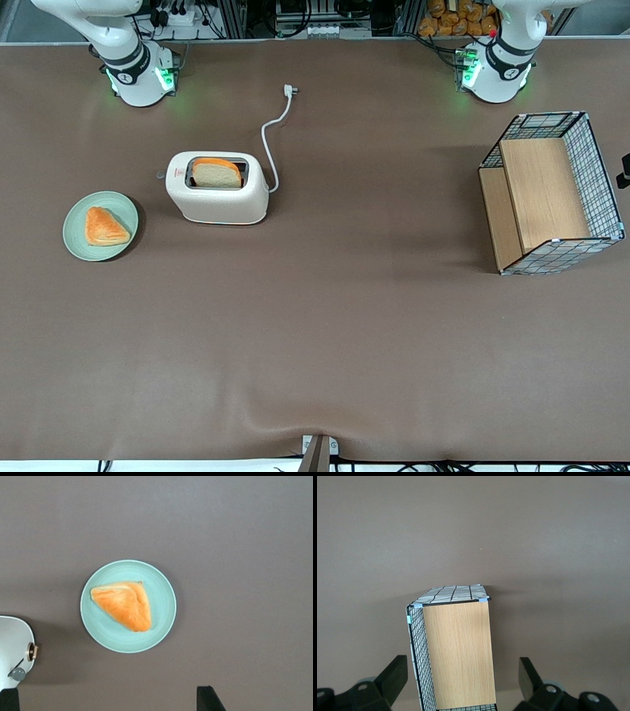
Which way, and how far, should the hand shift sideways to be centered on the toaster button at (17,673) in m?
Roughly 0.189 m to the left.
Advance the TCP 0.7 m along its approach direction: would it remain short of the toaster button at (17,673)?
No
